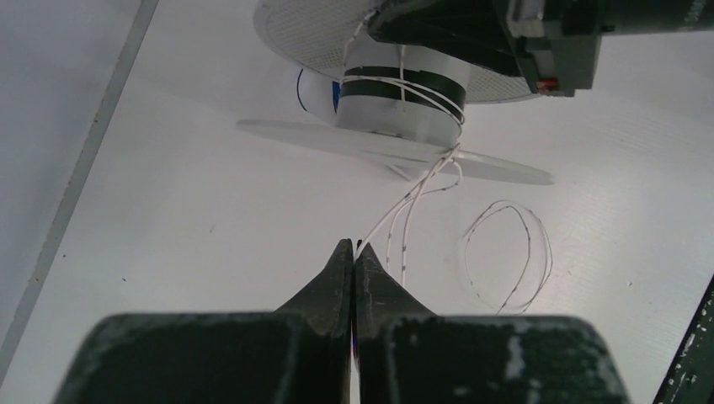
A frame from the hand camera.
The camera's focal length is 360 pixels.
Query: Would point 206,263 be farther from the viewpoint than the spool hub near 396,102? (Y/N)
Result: Y.
